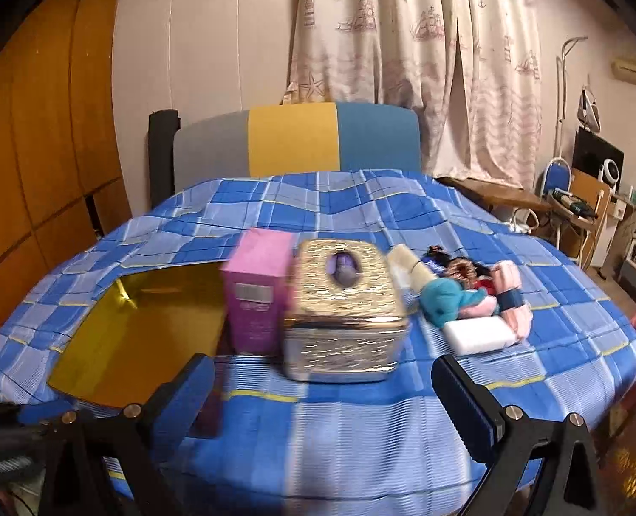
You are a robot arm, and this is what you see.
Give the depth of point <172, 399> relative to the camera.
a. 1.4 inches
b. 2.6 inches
b.
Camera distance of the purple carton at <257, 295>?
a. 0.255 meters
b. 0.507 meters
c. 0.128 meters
a.
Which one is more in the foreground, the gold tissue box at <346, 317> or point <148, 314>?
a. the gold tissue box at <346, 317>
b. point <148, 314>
a.
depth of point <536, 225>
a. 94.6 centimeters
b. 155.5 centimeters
a.
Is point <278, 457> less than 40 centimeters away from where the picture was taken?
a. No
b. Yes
b.
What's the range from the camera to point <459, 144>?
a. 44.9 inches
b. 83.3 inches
a.
